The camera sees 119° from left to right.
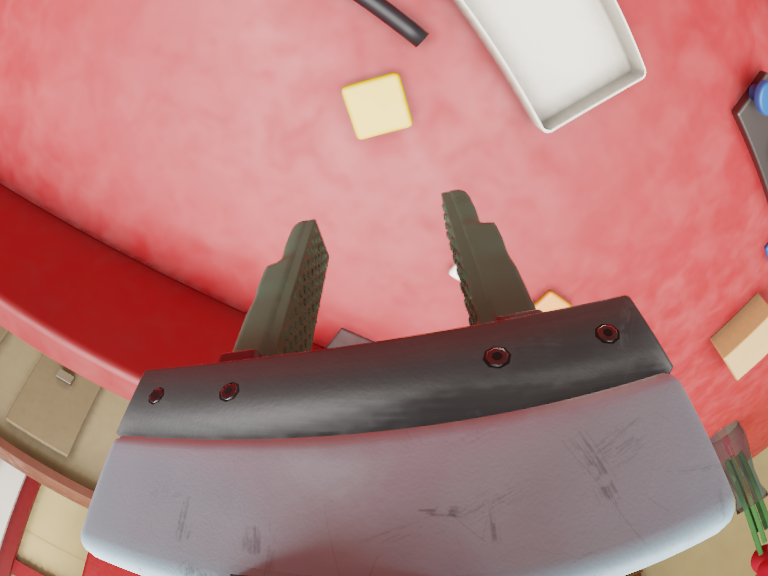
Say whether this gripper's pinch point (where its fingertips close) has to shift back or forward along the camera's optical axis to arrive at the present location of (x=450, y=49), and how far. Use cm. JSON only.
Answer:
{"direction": "forward", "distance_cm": 10.3}

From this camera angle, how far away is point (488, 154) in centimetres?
31.2

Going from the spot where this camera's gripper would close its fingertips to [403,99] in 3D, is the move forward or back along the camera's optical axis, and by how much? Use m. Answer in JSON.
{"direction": "forward", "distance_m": 0.123}

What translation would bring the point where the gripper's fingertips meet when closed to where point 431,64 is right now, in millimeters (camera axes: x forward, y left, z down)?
(112, -39, -157)

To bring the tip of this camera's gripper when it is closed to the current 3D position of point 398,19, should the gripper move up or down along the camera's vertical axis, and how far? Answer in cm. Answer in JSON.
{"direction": "up", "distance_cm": 17.5}

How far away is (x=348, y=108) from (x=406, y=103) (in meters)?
0.048

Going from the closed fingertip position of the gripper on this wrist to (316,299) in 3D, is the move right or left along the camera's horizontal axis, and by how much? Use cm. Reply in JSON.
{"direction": "left", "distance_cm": 2.4}

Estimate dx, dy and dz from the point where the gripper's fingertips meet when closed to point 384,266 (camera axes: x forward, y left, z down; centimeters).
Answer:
(24.1, -0.1, 0.3)

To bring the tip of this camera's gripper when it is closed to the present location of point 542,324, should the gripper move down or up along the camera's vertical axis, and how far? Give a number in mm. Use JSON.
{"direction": "down", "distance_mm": 32}

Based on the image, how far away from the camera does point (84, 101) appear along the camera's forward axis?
25.6cm

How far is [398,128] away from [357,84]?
0.167 ft

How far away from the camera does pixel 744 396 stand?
0.660 m

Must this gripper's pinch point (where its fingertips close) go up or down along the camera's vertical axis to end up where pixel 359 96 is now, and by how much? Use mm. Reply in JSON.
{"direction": "up", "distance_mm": 129}

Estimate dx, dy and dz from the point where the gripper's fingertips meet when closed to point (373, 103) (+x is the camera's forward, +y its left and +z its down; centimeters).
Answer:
(12.5, 0.8, -12.4)

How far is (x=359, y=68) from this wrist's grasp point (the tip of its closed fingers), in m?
0.192

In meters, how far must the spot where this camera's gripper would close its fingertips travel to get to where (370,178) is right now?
0.194

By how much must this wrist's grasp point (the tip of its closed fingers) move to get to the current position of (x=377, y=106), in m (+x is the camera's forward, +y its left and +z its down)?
(0.127, 0.005, -0.122)

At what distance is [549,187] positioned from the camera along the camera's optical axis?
33.0cm

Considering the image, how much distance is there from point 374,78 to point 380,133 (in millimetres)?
48

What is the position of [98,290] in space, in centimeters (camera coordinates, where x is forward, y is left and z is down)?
(31.8, 30.9, 0.3)
